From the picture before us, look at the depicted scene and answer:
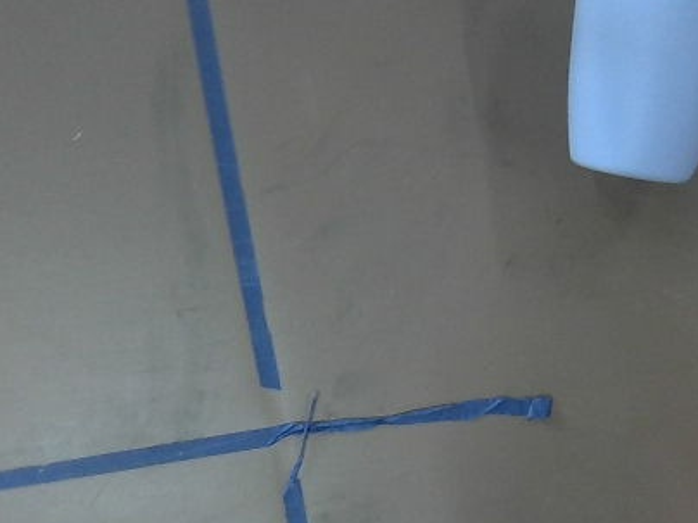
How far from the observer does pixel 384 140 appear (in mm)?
383

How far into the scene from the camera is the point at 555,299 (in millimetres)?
385

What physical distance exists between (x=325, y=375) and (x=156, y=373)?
0.083 m

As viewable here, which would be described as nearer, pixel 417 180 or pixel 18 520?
pixel 417 180

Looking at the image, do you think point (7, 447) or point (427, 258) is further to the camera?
point (7, 447)

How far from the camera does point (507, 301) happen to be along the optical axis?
387 mm

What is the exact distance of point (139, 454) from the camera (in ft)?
1.341

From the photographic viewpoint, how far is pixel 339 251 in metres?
0.390

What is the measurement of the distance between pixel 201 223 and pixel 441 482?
0.572 feet

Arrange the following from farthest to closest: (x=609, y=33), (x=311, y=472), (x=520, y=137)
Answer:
(x=311, y=472)
(x=520, y=137)
(x=609, y=33)

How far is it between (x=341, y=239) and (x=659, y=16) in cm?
17.2

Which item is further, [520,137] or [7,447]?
[7,447]

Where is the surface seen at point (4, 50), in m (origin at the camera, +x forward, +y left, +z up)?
(0.393, 0.159, 0.097)

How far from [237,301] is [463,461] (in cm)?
13.8

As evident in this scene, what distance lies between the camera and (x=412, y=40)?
1.238 ft

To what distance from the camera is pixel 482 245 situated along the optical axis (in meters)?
0.385

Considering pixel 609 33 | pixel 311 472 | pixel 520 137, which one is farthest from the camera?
pixel 311 472

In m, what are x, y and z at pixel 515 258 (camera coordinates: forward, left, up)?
(0.384, -0.081, 0.002)

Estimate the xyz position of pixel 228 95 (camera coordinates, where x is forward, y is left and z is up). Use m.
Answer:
(0.387, 0.056, 0.078)

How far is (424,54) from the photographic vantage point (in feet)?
1.239

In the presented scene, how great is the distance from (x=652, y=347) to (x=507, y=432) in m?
0.083

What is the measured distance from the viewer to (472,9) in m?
0.374

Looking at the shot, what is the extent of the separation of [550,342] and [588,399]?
35 mm
